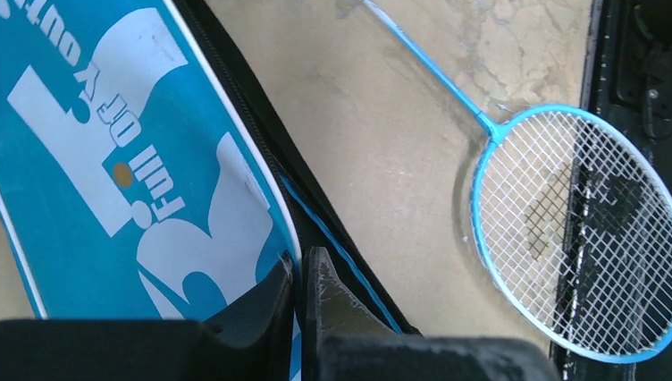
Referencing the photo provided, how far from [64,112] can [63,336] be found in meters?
0.200

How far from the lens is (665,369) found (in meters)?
0.344

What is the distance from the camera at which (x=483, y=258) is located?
1.019 feet

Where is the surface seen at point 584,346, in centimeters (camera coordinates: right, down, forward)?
(21.5, 13.5, 33.2)

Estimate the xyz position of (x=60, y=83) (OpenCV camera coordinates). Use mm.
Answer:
(-137, -53, 187)

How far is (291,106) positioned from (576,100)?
28.0 centimetres

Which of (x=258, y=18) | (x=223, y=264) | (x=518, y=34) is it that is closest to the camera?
(x=223, y=264)

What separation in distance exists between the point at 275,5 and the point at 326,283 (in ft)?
0.919

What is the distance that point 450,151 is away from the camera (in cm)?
33.6

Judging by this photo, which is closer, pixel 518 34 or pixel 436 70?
pixel 436 70

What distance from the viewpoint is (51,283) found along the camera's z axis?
0.744 ft

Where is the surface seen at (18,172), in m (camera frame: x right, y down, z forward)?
(-0.187, -0.011, 0.221)

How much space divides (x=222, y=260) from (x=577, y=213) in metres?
0.333

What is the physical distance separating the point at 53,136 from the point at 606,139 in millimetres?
442

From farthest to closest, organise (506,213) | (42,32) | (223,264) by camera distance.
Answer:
1. (506,213)
2. (42,32)
3. (223,264)

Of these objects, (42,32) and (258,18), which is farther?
(258,18)

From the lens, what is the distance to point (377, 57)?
0.333 m

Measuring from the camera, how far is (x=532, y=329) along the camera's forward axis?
329 mm

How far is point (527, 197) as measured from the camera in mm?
346

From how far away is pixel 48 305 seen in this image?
232 mm

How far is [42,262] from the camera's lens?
22.7 centimetres

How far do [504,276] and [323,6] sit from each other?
10.93 inches

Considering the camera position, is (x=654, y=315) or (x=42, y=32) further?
(x=654, y=315)
